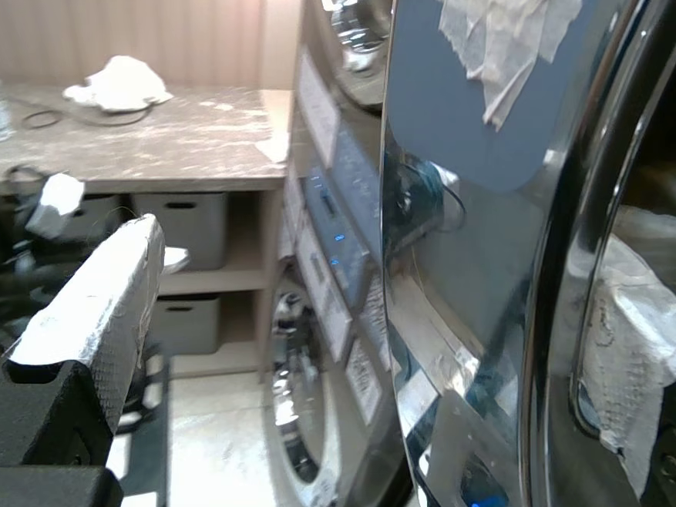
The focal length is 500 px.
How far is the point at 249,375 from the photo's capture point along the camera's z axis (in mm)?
1668

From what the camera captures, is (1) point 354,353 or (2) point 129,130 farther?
(2) point 129,130

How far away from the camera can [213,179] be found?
1.117 m

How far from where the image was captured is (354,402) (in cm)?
75.9

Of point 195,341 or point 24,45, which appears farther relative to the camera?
point 195,341

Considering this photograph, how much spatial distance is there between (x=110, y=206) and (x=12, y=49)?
540 millimetres

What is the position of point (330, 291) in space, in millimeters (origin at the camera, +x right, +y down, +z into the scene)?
(-13, 59, 782)

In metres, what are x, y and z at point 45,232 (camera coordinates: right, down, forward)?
(-0.256, -0.019, 0.425)

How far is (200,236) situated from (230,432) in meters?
0.633

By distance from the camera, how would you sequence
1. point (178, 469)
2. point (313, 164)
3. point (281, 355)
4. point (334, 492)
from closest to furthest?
point (313, 164) < point (334, 492) < point (281, 355) < point (178, 469)

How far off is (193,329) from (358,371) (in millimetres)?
946

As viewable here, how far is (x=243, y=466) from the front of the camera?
1458mm

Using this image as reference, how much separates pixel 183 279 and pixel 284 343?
42.1 centimetres

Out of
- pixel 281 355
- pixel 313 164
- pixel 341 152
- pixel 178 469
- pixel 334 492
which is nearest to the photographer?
pixel 341 152

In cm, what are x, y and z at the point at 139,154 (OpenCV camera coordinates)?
(-46.0, -23.0, 114.0)

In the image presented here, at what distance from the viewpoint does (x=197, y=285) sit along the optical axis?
1.410 meters

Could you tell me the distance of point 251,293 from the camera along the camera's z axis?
157.3 cm

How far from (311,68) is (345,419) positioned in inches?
22.08

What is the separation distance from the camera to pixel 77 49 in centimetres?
129.8

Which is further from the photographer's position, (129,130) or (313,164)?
(129,130)

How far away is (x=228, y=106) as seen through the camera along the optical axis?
135.6 centimetres

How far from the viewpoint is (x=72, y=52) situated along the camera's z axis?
1297 mm

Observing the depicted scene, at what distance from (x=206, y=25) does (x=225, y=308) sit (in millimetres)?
835
